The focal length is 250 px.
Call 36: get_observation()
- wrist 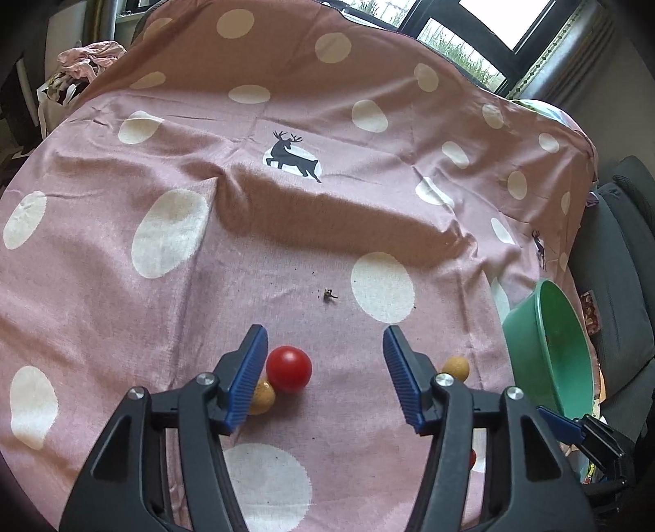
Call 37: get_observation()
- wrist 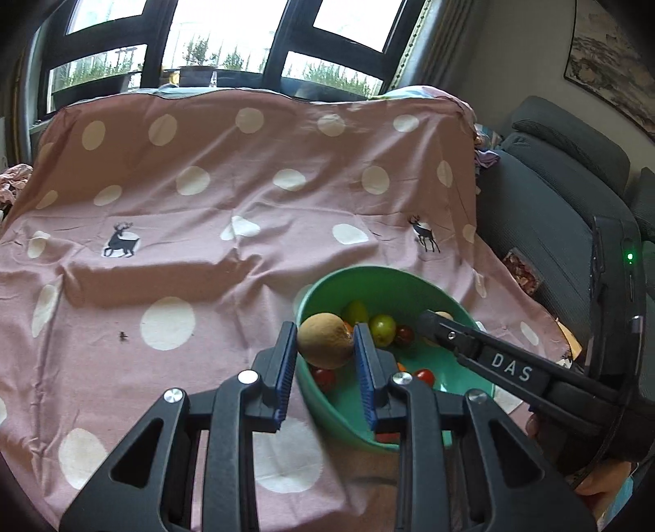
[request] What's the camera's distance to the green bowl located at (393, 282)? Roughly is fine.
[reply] 0.29 m.
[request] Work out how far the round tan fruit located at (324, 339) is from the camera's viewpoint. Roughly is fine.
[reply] 0.11 m.
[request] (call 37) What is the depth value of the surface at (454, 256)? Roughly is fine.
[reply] 0.54 m.
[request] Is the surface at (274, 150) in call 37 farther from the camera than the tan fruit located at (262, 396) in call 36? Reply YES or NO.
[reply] YES.
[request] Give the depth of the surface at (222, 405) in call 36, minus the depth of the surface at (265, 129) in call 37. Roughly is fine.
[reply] -0.43 m.
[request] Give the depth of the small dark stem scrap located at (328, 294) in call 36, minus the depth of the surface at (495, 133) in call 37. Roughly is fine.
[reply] -0.62 m.
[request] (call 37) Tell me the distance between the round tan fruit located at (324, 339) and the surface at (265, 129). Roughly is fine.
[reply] 0.54 m.
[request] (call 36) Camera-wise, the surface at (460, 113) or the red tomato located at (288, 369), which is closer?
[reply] The red tomato located at (288, 369).
